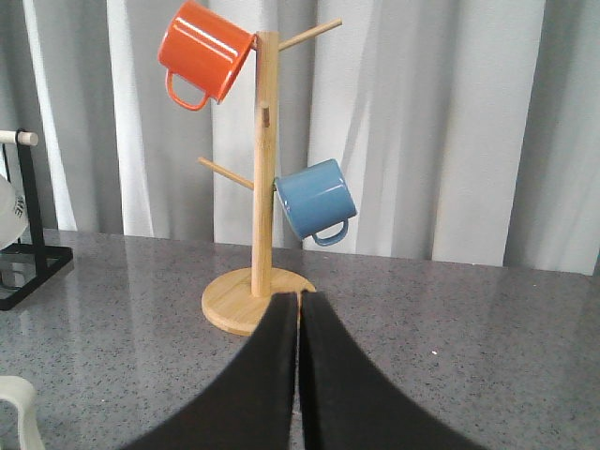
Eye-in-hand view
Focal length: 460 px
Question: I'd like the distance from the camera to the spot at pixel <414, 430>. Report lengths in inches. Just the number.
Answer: 2.4

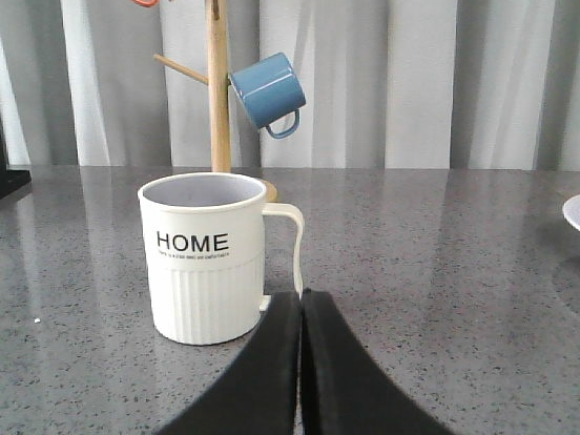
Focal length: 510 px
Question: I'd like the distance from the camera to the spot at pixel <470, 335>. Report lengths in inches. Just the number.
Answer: 13.9

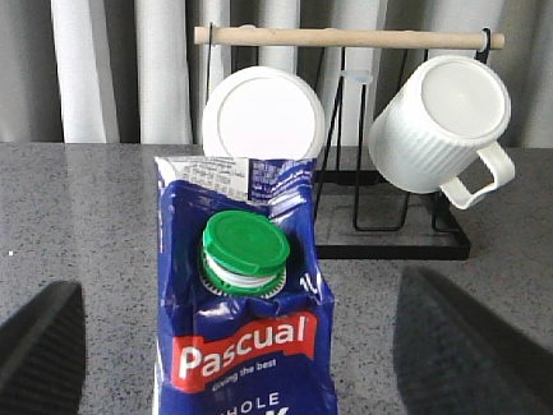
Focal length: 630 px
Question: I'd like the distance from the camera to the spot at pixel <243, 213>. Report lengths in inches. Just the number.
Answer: 8.9

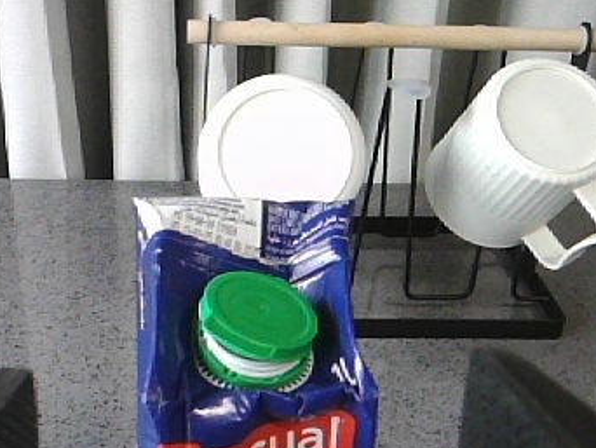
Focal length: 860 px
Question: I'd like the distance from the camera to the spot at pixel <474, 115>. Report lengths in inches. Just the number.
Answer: 18.3

